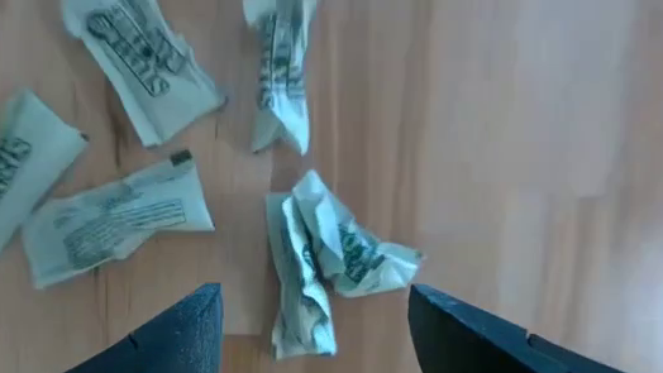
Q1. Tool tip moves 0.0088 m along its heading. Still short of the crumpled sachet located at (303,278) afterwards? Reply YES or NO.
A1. YES

